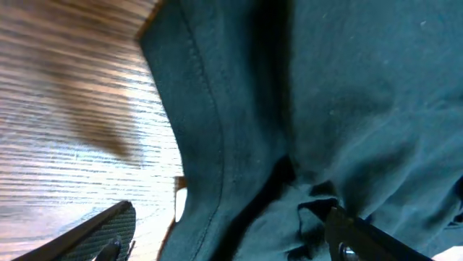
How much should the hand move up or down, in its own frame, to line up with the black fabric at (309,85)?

1.8 in up

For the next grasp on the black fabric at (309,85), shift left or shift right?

right

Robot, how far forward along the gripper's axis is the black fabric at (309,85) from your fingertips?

1.2 in

